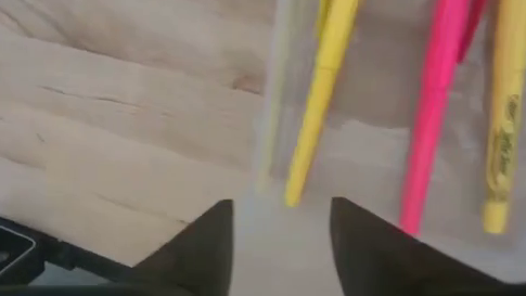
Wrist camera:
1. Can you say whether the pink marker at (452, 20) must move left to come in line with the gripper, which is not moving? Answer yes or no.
yes
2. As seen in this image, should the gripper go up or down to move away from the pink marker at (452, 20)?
down
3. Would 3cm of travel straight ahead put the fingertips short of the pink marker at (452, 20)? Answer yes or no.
yes
